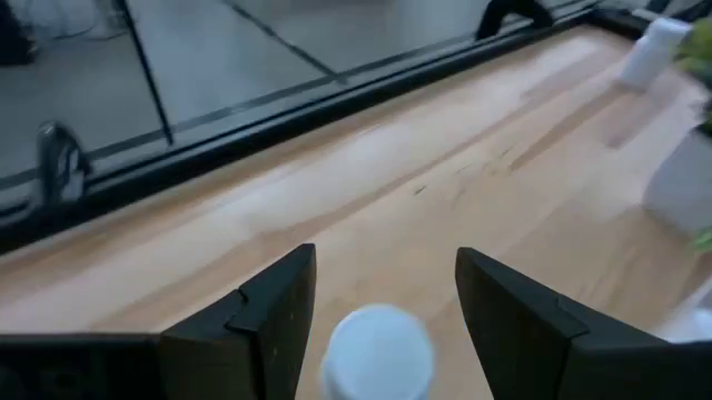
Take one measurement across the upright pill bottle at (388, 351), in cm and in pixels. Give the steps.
True size: about 3.8 cm
Endpoints: (325, 351), (434, 351)
Apparent size = 434 - 325 = 109 px
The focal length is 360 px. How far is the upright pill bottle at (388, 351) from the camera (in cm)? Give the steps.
Distance = focal length * true size / apparent size = 360 * 3.8 / 109 = 12.6 cm
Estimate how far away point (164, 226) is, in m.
0.238
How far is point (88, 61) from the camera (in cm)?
210.7
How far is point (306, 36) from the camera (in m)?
2.584
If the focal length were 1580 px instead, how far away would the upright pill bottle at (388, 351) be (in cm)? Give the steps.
Distance = focal length * true size / apparent size = 1580 * 3.8 / 109 = 55.1 cm
